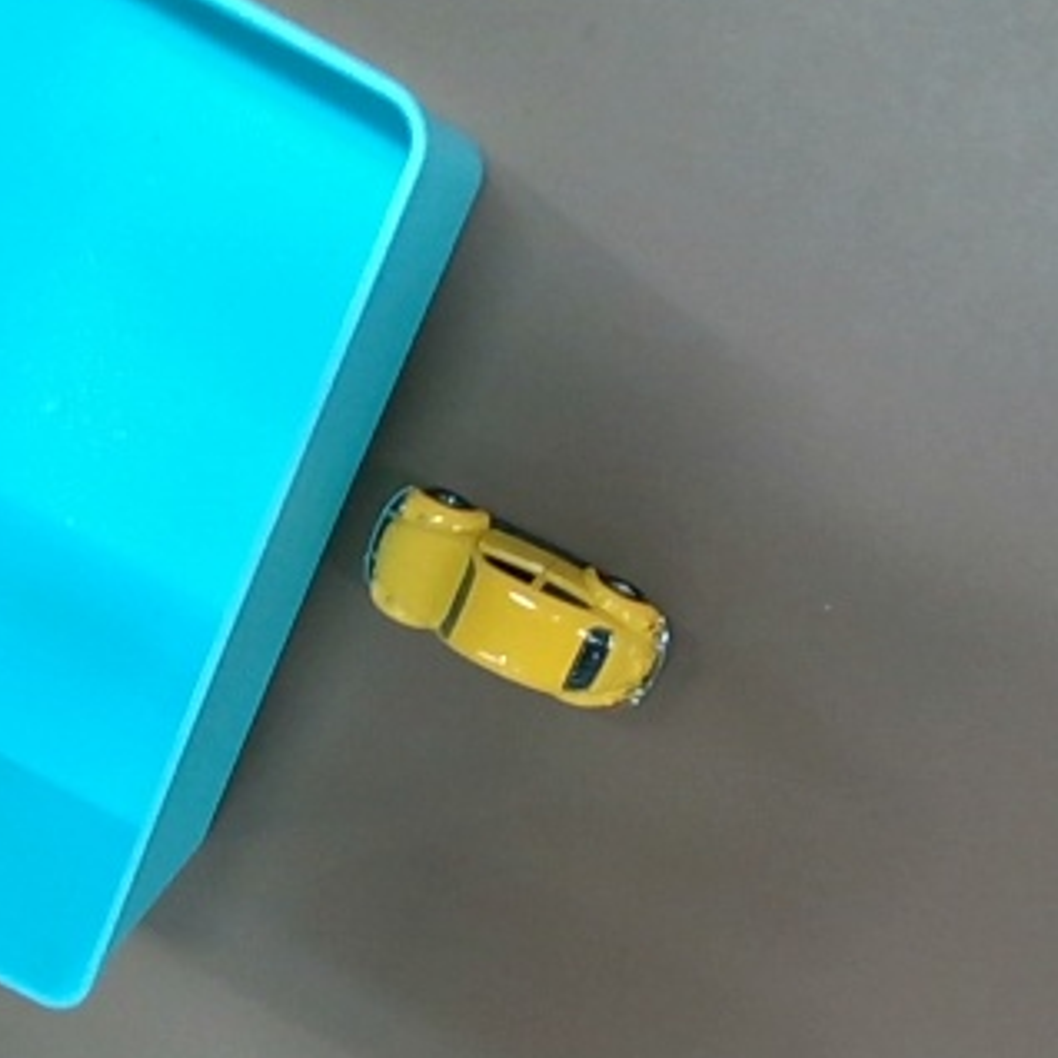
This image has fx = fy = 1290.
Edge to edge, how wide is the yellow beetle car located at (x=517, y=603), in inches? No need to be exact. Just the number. 2
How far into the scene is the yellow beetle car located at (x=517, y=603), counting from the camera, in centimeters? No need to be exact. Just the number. 44
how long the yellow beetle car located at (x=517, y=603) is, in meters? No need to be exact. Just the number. 0.11
